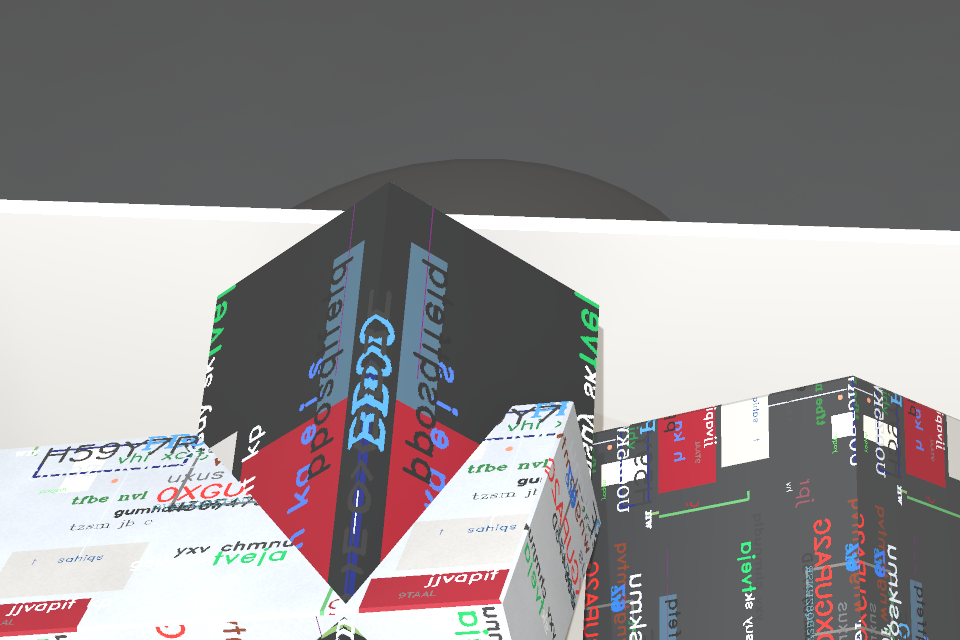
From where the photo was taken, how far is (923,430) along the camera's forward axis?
74.5cm

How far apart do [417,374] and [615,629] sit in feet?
0.278

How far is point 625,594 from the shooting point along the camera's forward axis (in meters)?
0.755

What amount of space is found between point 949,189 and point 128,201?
302mm

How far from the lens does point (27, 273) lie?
85.7cm

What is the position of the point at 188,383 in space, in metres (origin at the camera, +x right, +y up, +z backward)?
(-0.087, -0.019, -0.880)

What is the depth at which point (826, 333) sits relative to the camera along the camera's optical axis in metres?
0.831

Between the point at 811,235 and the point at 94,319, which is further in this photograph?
the point at 94,319

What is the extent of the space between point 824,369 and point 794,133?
0.273m

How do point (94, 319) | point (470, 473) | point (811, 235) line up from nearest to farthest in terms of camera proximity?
point (470, 473), point (811, 235), point (94, 319)

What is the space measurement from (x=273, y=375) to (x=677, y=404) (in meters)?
0.149

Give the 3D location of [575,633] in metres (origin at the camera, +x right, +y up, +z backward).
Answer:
(0.024, -0.078, -0.734)

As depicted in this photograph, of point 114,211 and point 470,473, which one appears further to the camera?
point 114,211

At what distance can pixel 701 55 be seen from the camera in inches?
44.76

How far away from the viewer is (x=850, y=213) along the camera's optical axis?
41.96 inches

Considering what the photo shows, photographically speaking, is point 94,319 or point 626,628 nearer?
point 626,628

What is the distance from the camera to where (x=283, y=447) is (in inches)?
29.06

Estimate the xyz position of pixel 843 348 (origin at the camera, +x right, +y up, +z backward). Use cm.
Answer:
(10.2, -0.8, -83.4)

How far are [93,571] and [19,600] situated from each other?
19 millimetres

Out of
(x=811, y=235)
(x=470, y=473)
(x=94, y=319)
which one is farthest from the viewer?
(x=94, y=319)

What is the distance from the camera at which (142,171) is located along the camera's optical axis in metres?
1.112

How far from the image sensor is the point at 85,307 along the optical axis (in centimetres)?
86.3

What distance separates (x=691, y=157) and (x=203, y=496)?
1.291ft
